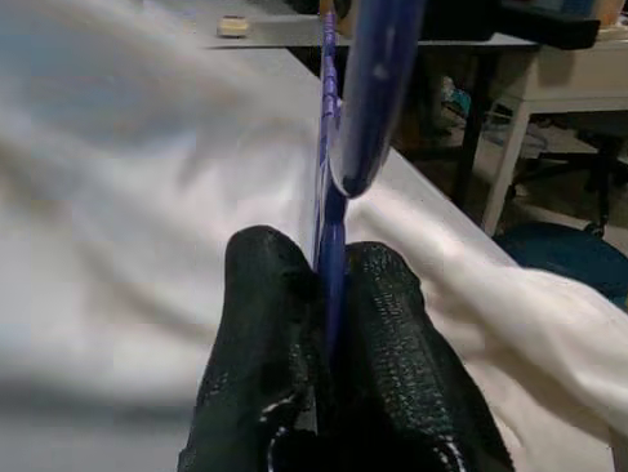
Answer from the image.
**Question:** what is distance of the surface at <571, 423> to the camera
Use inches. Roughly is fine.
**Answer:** 9

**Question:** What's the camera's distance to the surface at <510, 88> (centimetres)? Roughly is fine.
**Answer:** 105

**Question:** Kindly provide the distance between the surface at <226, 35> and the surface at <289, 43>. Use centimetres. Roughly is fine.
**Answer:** 12

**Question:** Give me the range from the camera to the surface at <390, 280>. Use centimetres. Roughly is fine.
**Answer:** 8

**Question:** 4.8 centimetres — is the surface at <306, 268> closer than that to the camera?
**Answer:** No

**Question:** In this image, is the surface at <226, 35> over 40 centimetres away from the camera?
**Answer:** Yes

